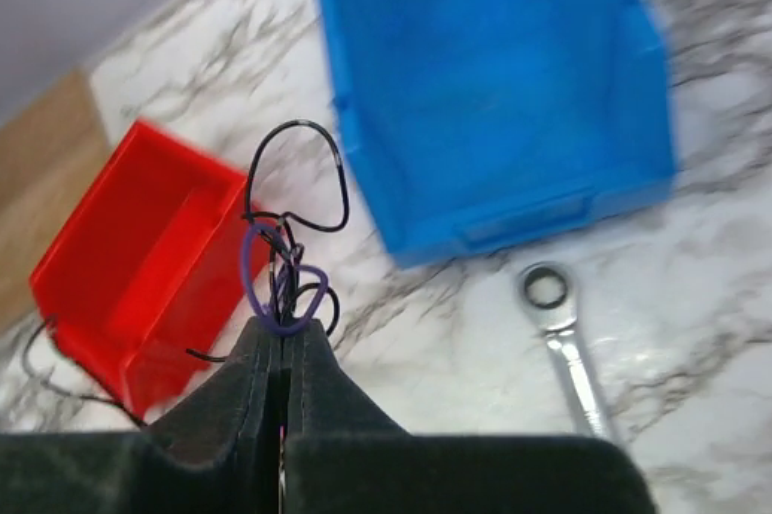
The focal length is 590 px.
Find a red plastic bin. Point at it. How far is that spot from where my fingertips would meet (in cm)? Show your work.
Where the fingertips would meet: pixel (288, 334), depth ~ 14.9 cm
Red plastic bin: pixel (137, 283), depth ~ 46.5 cm
Forward = object depth - fingertip depth = 46.5 - 14.9 = 31.6 cm
Right of the fingertips ~ -13.3 cm
Down from the fingertips ~ 0.2 cm
Straight-line distance = sqrt(forward**2 + right**2 + down**2) = sqrt(31.6**2 + (-13.3)**2 + 0.2**2) = 34.3 cm
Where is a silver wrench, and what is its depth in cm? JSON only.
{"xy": [544, 283], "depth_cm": 33.8}
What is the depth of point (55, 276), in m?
0.41
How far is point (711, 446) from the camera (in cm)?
28.5
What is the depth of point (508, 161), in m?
0.37
